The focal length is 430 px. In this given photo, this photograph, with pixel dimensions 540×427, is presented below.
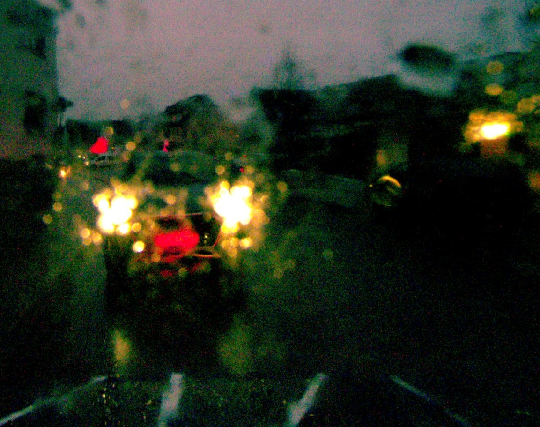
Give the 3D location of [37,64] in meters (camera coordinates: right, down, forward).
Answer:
(-7.79, -4.90, 12.61)

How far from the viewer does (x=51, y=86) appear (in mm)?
13956

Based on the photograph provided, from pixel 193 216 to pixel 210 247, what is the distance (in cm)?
42

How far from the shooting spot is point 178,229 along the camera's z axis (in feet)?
16.4

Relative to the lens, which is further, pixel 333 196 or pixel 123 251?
pixel 333 196

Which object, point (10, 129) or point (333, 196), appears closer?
point (10, 129)

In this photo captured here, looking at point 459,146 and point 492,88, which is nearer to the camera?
point 459,146

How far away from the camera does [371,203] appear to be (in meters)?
13.0

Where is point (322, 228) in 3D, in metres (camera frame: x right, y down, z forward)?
(1.09, 0.31, 10.41)

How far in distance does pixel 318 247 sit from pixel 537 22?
17.5ft

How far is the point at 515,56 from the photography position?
46538 millimetres

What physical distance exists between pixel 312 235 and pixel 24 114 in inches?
368

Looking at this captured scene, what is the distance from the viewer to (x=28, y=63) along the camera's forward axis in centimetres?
1185

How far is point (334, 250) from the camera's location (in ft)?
26.5

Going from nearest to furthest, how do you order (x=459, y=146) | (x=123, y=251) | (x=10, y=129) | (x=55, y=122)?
(x=123, y=251) → (x=10, y=129) → (x=55, y=122) → (x=459, y=146)

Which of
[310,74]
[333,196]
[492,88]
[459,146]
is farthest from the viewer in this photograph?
[492,88]

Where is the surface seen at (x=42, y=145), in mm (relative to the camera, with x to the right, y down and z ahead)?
(-7861, -2267, 13334)

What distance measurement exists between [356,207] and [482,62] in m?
41.9

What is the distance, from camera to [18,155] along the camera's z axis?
1143 cm

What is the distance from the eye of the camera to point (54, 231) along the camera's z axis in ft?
28.8

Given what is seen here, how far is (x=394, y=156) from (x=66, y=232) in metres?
14.8

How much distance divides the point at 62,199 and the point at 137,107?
106 ft

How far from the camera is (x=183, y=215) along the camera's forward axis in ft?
16.6
